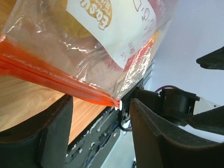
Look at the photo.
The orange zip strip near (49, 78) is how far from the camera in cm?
~9.2 cm
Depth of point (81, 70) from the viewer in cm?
~11.8 cm
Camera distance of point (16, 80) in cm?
~13.7 cm
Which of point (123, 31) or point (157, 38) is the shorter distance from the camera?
Point (123, 31)
